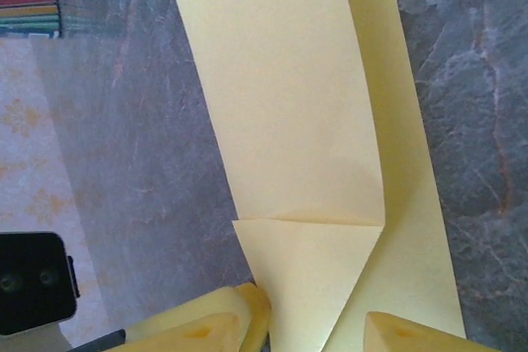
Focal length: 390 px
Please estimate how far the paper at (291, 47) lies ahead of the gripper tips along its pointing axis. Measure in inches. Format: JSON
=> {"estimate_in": 2.1}
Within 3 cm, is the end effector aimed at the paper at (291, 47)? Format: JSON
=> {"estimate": false}
